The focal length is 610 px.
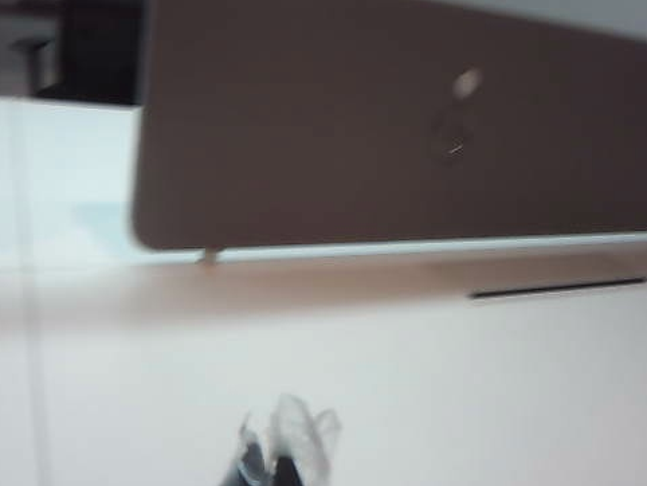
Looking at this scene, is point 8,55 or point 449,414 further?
point 8,55

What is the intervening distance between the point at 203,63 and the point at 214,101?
0.042 metres

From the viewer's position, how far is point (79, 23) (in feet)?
9.015

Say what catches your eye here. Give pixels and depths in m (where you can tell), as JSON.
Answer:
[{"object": "hoop", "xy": [450, 141]}, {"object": "hook", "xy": [467, 83], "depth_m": 0.789}]

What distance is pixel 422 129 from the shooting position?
2.593 feet

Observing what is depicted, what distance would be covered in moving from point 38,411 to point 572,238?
91.5 cm

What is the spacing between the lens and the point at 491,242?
1.001 meters

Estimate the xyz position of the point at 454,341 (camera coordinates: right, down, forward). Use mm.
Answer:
(148, 112, 693)

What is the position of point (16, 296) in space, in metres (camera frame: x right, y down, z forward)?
(-0.307, 0.053, 0.615)

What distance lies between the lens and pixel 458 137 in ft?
2.701

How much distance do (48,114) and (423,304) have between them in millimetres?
840

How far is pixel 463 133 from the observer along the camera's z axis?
32.45 inches

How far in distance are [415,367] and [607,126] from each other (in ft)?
1.823

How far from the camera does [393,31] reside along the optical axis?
2.316 feet

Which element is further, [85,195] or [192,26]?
[85,195]

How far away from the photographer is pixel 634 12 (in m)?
1.435

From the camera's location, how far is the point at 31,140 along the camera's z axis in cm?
103.4

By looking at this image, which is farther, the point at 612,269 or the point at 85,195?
the point at 612,269
